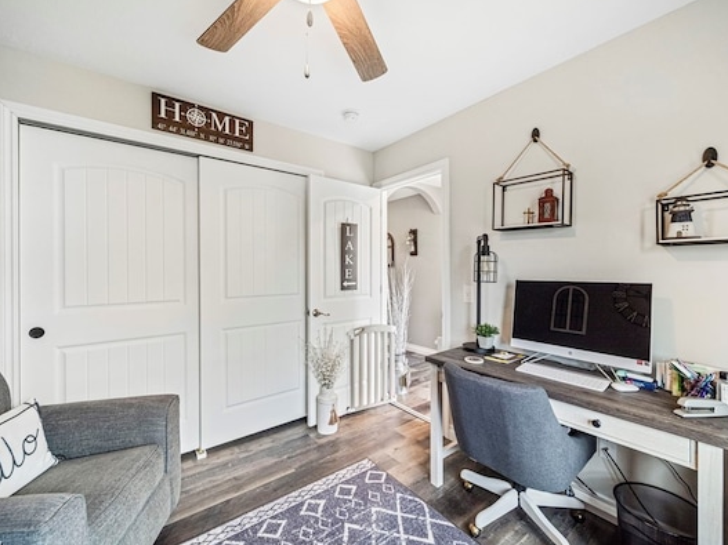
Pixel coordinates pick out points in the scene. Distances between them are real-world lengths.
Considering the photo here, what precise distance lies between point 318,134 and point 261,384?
208cm

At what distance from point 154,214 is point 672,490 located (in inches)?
123

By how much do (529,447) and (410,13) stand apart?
1956 mm

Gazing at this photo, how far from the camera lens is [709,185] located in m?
1.36

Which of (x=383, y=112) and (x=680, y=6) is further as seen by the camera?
(x=383, y=112)

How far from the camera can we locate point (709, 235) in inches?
53.7

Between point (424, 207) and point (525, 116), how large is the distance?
8.14ft

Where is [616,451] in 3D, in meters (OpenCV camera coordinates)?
(1.28, 0.91, 1.65)

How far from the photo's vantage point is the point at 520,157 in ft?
6.61

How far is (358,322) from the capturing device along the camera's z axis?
2.87 m

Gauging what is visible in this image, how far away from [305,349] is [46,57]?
235 cm

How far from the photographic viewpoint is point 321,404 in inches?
98.2

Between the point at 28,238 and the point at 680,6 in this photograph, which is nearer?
the point at 680,6

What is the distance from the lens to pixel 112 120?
1.93 m

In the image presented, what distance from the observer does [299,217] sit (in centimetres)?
264

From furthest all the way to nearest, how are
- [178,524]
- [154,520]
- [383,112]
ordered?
1. [383,112]
2. [178,524]
3. [154,520]

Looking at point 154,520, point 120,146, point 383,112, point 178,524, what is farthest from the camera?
point 383,112

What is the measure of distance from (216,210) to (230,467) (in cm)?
169

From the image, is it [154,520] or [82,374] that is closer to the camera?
[154,520]

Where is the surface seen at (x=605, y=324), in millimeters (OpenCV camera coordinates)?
(1159, 250, 1549)

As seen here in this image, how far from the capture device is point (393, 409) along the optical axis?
2.94m

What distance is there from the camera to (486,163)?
220 cm

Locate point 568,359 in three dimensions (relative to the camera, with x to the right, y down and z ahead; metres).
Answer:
(1.13, 0.48, 1.80)
